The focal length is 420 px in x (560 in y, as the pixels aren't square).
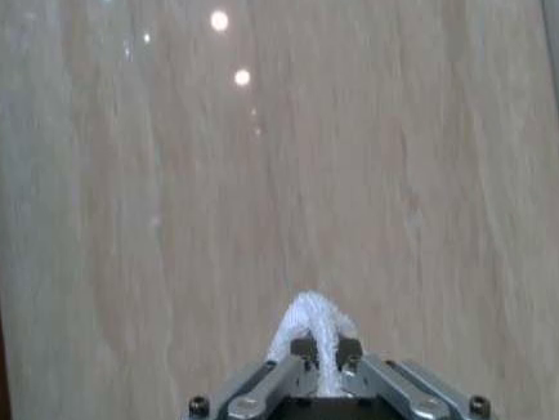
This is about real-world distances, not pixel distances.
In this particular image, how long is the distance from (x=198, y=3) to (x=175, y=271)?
179 millimetres

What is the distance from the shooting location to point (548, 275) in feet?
1.16

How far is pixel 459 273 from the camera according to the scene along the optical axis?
35.6cm

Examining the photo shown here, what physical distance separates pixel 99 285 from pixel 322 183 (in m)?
0.20

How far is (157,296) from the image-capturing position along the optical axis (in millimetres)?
364

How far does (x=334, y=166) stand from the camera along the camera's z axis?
14.39 inches

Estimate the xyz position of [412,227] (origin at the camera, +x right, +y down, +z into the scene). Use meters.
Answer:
(0.117, 0.011, 0.360)

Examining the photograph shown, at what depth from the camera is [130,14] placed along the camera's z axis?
37.9 cm

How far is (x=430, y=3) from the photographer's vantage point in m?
0.37

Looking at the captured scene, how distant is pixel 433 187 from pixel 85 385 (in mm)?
325

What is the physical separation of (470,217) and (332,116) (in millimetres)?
138

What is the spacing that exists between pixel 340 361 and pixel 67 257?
0.916 ft

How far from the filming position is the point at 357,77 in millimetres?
369

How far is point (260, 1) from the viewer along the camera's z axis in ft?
1.23

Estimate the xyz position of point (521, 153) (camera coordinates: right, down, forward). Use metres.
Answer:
(0.216, -0.037, 0.360)

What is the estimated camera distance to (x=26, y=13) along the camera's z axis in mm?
381

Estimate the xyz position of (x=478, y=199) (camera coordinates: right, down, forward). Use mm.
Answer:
(176, -7, 359)

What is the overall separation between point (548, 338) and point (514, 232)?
7.4 cm
